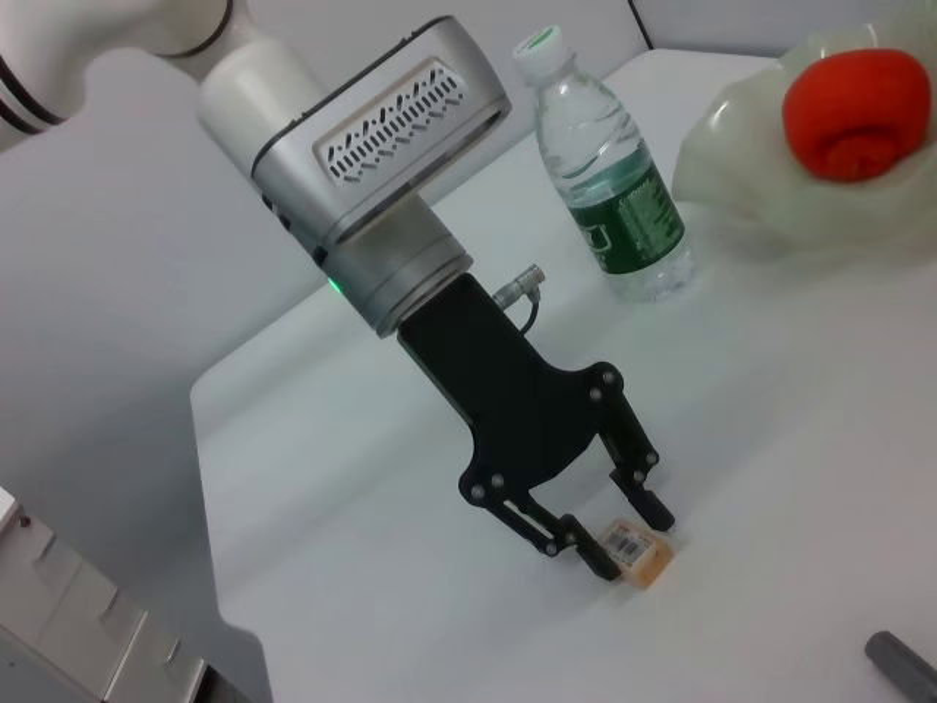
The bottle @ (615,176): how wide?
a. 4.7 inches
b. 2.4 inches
b. 2.4 inches
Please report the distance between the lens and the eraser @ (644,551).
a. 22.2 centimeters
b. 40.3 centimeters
b. 40.3 centimeters
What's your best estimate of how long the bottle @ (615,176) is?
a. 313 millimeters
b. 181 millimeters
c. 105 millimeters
b. 181 millimeters
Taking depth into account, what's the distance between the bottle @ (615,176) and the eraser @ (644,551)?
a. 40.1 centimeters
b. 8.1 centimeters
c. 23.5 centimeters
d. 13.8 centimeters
c. 23.5 centimeters
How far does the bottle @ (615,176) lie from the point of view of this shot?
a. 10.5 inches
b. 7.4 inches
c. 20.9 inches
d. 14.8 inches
c. 20.9 inches
